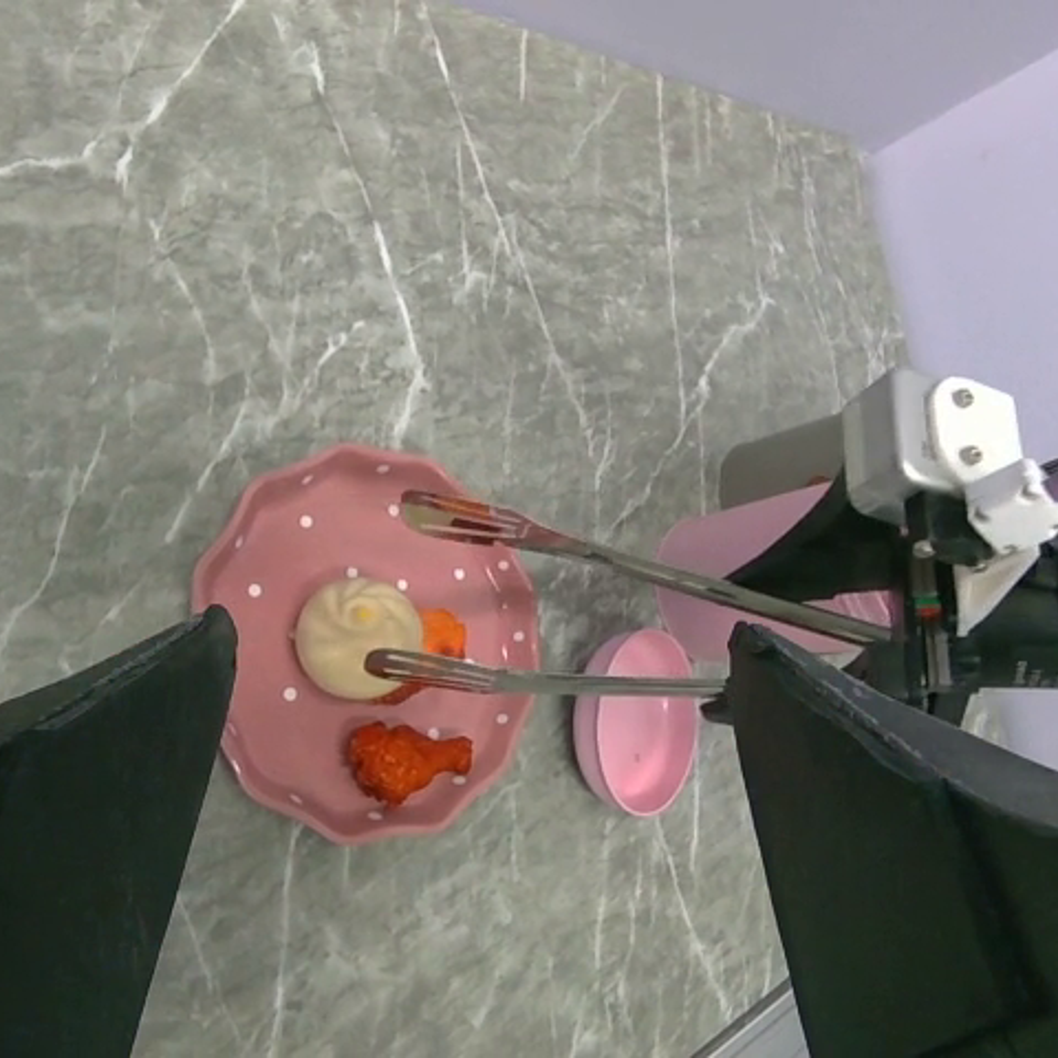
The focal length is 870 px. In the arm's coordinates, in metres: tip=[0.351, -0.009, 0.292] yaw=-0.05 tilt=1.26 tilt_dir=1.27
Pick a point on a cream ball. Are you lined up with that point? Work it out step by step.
Cream ball: pixel (351, 629)
Spot straight below the gripper: (100, 723)
Offset right in the picture ≈ 0.089 m
Offset up in the picture ≈ 0.044 m
Picture right, in the arm's axes = (cos(yaw), sin(yaw)) = (cos(-0.05), sin(-0.05)) = (0.999, -0.050)
Picture up, in the arm's axes = (-sin(yaw), cos(yaw)) = (0.050, 0.999)
Move = offset right × picture right + offset up × picture up = 0.089 × (0.999, -0.050) + 0.044 × (0.050, 0.999) = (0.091, 0.040) m
New position = tip + move = (0.351, -0.009) + (0.091, 0.040) = (0.442, 0.031) m
Distance to move = √(0.091² + 0.040²) = 0.099 m
Lined up (within 0.02 m)? 0.099 ≥ 0.02, so no
